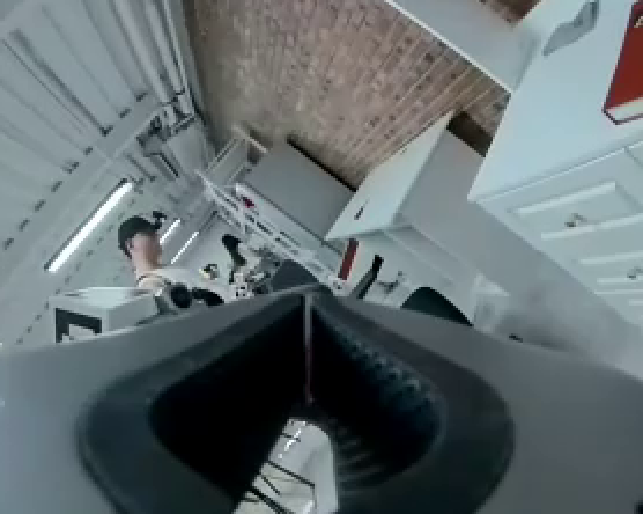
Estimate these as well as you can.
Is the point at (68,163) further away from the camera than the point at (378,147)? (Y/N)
Y
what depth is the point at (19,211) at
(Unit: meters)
~2.60 m
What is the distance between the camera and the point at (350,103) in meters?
~1.84 m
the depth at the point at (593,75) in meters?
~0.49 m
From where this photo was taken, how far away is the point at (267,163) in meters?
~2.75 m
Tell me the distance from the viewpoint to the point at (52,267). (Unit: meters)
~3.18 m
